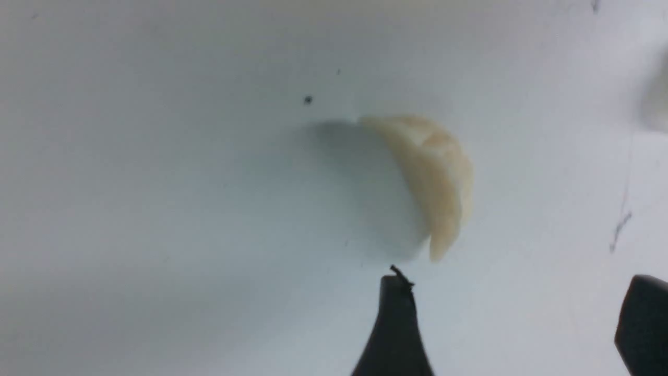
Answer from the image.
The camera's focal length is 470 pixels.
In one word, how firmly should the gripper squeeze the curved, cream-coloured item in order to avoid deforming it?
Gently
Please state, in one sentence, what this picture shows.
The picture shows a cream, crescent-shaped item resembling a dumpling on a pale, marked surface, with dark gripper fingers at the bottom and right edges and part of a whitish object at the upper right.
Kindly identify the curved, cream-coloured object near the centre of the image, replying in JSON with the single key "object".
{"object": "dumpling"}
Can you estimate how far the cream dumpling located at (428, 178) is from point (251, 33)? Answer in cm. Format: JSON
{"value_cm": 8.5}
